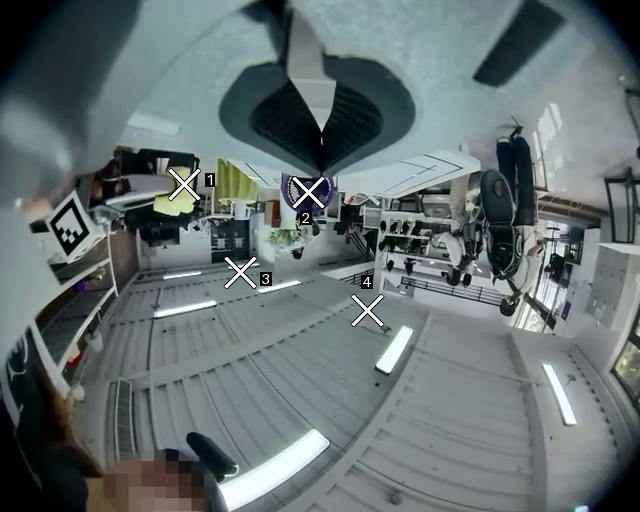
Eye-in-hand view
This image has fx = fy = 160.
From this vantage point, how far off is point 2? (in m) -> 0.45
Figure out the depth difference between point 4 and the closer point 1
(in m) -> 3.54
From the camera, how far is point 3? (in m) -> 5.08
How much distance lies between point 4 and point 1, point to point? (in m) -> 4.05
